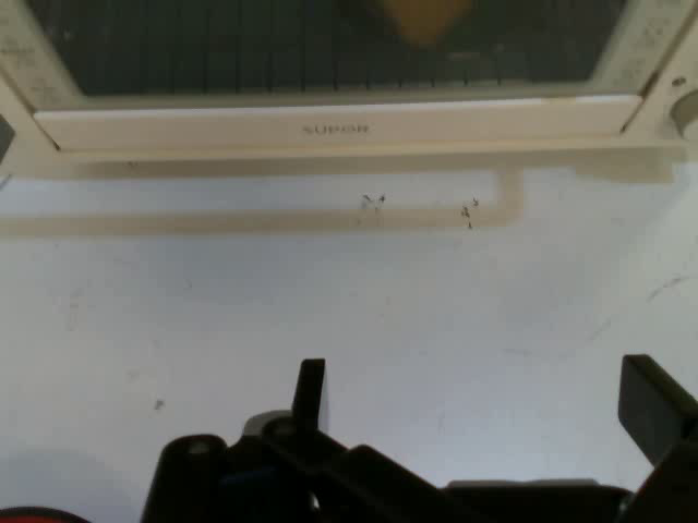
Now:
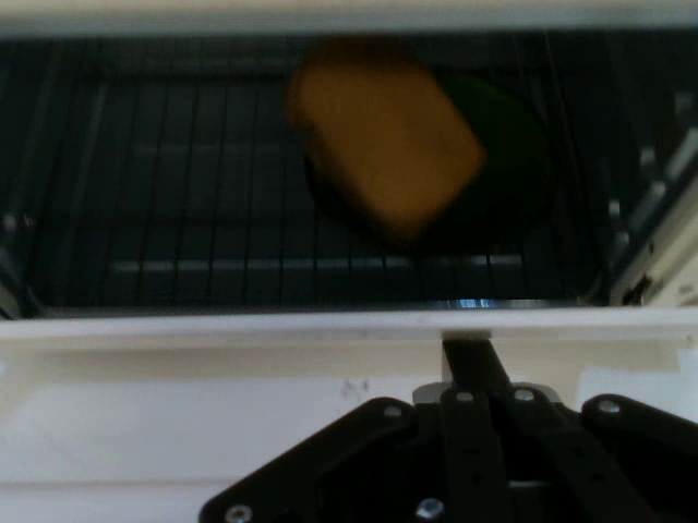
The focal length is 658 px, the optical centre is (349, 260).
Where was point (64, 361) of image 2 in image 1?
[110, 174]
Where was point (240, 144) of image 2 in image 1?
out of view
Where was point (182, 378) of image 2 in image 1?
[217, 189]
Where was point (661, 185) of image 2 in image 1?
out of view
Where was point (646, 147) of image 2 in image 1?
out of view
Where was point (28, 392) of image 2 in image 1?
[79, 200]
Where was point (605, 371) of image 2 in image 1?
[602, 182]
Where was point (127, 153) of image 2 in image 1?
out of view
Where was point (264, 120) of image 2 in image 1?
out of view
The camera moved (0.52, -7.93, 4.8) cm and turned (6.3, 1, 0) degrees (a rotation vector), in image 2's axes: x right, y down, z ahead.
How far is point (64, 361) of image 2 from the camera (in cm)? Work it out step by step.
In image 1: (110, 174)
Lens distortion: small
With the camera's turn undone = (110, 174) rotated by (-6.3, -1, 0) degrees = (99, 247)
Parallax in y = 247 − 361 = -114 px
Pixels from centre = 247 − 260 = -13 px
Depth = (focal length × move down − pixels from centre × move ahead) / parallax = (658 × (-7.93) − (-13) × 4.8) / (-114) = (-5217.94 − (-62.4)) / (-114) = -5155.54 / (-114) = 45.2 cm
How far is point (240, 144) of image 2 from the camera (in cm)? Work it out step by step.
In image 1: out of view, so can't triangulate
Depth ≈ 53.9 cm
